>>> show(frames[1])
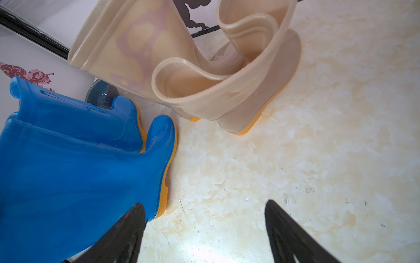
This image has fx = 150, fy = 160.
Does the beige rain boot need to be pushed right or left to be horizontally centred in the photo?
right
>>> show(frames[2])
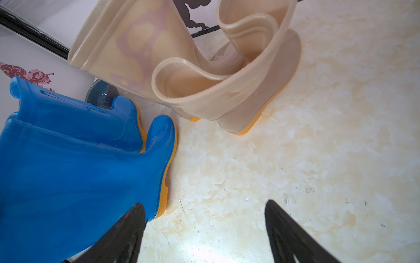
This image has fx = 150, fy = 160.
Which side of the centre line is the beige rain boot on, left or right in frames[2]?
left
